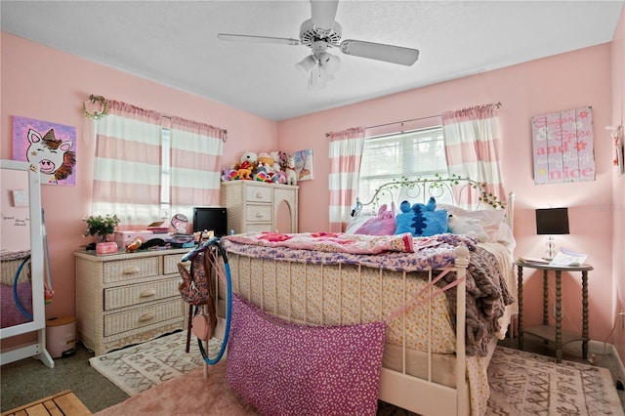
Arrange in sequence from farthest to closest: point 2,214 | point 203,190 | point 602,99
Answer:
point 203,190 → point 602,99 → point 2,214

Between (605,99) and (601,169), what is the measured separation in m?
0.59

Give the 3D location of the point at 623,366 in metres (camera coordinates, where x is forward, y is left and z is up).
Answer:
(2.12, -2.11, -1.07)

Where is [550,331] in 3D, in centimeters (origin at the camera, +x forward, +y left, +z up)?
(260, -197, -103)

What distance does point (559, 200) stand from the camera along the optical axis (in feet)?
9.11

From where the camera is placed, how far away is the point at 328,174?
14.1 feet

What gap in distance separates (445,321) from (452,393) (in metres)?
0.24

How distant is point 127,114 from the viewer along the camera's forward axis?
3105mm

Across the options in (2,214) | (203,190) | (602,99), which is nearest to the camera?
(2,214)

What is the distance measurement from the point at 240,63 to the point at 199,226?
1.79 meters

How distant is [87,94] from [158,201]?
1.16 meters

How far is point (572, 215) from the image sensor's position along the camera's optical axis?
8.89 feet

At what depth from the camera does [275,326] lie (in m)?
1.53

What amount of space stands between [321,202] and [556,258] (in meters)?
2.65

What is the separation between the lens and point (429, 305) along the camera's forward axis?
1.19m

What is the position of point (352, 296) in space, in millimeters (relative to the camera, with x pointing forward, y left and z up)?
(1396, -176, -394)

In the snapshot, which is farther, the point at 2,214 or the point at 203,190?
the point at 203,190

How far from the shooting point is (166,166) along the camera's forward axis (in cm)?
346

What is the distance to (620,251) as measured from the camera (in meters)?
2.29

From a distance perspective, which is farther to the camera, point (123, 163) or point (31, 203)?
point (123, 163)

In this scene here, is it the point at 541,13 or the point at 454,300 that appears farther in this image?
the point at 541,13

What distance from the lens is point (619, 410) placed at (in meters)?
1.74

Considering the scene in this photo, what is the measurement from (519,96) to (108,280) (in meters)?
3.99
